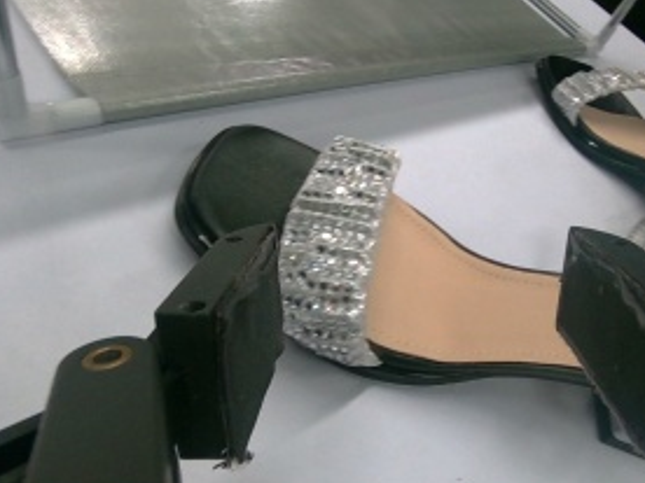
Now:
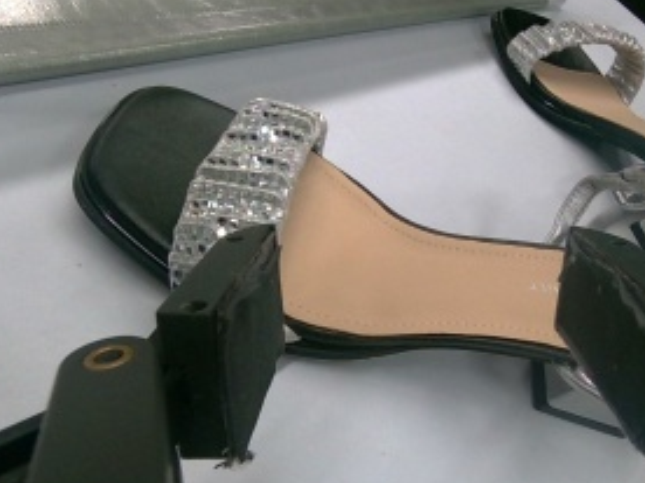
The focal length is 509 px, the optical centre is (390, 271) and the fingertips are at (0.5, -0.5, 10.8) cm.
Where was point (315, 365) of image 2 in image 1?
[394, 390]
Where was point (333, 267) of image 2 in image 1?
[412, 296]
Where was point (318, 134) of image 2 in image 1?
[395, 170]
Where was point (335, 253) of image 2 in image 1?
[411, 283]
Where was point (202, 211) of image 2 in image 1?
[300, 239]
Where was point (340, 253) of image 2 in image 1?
[417, 282]
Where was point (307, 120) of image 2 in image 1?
[387, 157]
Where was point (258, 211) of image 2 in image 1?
[352, 240]
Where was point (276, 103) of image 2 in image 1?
[357, 142]
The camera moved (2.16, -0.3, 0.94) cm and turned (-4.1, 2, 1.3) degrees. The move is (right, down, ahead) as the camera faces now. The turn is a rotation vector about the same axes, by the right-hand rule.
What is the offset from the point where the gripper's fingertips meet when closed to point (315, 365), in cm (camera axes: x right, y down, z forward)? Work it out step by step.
Same point in image 1: (394, 390)
Lens distortion: small
Without the rotation = (394, 390) rotated by (4.1, -2, -1.3) degrees = (379, 352)
Parallax in x = 379 − 315 = 64 px
Pixels from centre = 379 − 390 = -11 px
Depth = (focal length × move right − pixels from centre × move ahead) ÷ parallax = (509 × 2.16 − (-11) × 0.94) ÷ 64 = (1099.44 − (-10.34)) ÷ 64 = 1109.78 ÷ 64 = 17.3 cm
Right of the camera = (x − centre x) × depth ÷ focal length = (315 − 390) × 17.3 ÷ 509 = -2.5 cm
Down from the camera = (y − centre y) × depth ÷ focal length = (365 − 271) × 17.3 ÷ 509 = 3.2 cm
Offset = (right, down, depth) − fingertips = (-2.5, 3.2, 17.3) − (0.5, -0.5, 10.8) = (-3.0, 3.7, 6.5) cm
Between the fingers? no
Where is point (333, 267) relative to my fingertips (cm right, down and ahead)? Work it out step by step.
Same point in image 1: (412, 296)
Lens distortion: small
Without the rotation = (412, 296) rotated by (4.1, -2, -1.3) degrees = (394, 259)
Parallax in x = 394 − 333 = 61 px
Pixels from centre = 394 − 390 = 4 px
Depth = (focal length × move right − pixels from centre × move ahead) ÷ parallax = (509 × 2.16 − 4 × 0.94) ÷ 61 = (1099.44 − 3.76) ÷ 61 = 1095.68 ÷ 61 = 18.0 cm
Right of the camera = (x − centre x) × depth ÷ focal length = (333 − 390) × 18.0 ÷ 509 = -2.0 cm
Down from the camera = (y − centre y) × depth ÷ focal length = (267 − 271) × 18.0 ÷ 509 = -0.1 cm
Offset = (right, down, depth) − fingertips = (-2.0, -0.1, 18.0) − (0.5, -0.5, 10.8) = (-2.5, 0.4, 7.2) cm
Between the fingers? no
